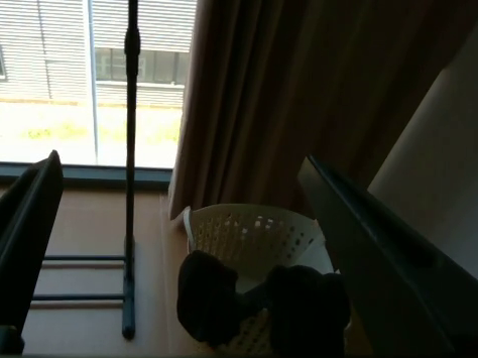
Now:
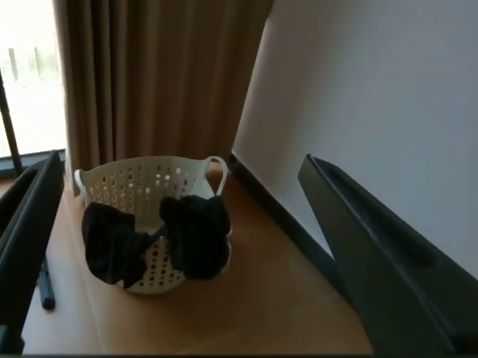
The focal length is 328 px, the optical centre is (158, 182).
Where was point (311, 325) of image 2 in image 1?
out of view
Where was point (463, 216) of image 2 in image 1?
out of view
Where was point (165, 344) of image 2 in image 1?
out of view
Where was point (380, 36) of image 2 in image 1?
out of view
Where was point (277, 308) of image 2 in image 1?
out of view
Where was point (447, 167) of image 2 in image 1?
out of view
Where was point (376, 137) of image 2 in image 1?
out of view
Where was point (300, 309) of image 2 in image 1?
out of view
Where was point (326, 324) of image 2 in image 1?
out of view
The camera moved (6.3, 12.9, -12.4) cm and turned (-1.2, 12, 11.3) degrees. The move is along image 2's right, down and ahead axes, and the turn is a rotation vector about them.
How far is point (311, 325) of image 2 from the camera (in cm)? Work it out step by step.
In image 1: out of view, so can't triangulate
Estimated depth ≈ 107.1 cm
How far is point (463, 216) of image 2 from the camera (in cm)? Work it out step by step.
In image 1: out of view, so can't triangulate
Estimated depth ≈ 84.8 cm
